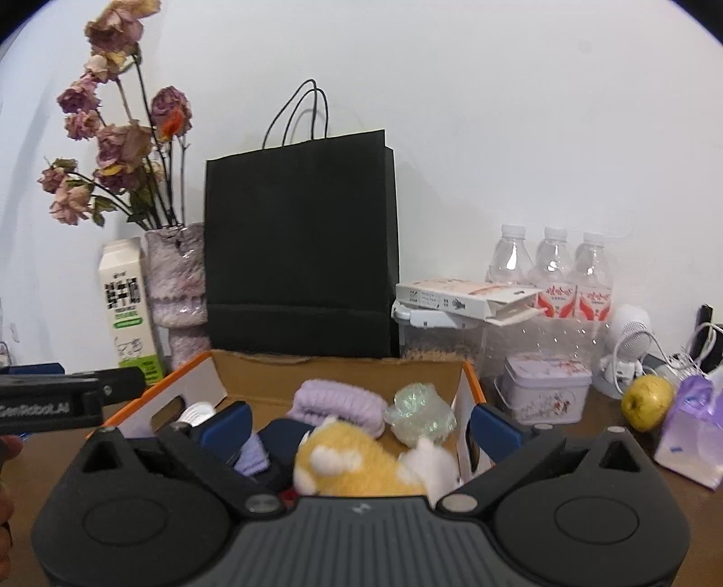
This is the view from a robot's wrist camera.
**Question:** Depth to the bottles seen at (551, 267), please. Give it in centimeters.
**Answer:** 41.2 cm

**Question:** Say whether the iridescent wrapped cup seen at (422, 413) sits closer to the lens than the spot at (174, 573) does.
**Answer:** Nope

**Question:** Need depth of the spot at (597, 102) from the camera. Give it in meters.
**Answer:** 0.332 m

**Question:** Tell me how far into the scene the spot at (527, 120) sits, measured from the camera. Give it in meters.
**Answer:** 0.375 m

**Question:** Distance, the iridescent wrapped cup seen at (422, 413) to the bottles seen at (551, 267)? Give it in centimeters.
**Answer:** 28.3 cm

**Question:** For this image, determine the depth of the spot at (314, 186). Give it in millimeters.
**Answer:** 360 mm

